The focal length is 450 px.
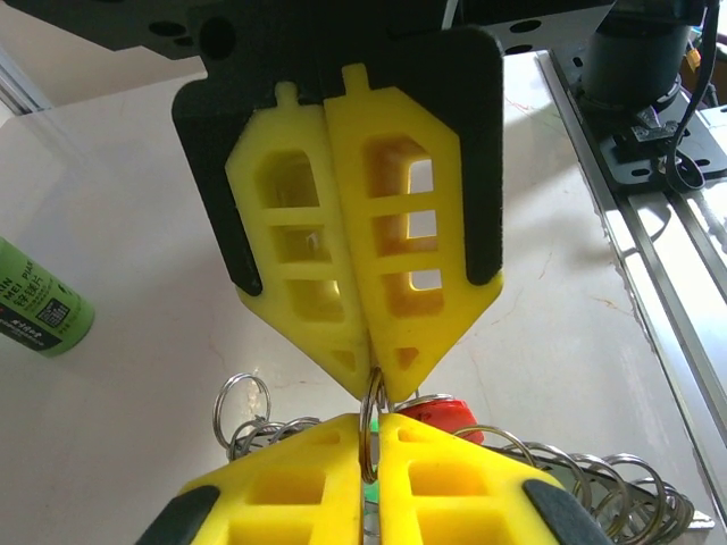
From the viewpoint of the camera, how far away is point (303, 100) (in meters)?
0.069

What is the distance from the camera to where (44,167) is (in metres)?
0.521

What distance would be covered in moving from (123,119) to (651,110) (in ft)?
1.826

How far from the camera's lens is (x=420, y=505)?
0.060 m

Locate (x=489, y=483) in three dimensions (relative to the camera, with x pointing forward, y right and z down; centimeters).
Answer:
(6.6, 1.8, 3.1)

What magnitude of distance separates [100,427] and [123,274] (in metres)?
0.134

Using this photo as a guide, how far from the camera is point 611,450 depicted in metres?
0.207

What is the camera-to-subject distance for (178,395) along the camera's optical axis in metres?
0.284

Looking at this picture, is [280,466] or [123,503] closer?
[280,466]

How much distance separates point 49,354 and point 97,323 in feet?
0.123

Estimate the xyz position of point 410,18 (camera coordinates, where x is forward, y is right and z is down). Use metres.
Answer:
(0.060, 0.006, -0.034)

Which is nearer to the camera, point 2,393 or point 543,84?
point 2,393

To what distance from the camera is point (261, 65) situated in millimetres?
68

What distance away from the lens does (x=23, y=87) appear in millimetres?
683

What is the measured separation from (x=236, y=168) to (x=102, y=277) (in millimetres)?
357

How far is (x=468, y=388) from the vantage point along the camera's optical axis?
0.241 metres

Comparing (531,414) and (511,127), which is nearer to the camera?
(531,414)

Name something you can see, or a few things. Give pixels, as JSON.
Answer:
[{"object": "keys", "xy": [435, 405]}, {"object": "keyring", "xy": [619, 491]}]
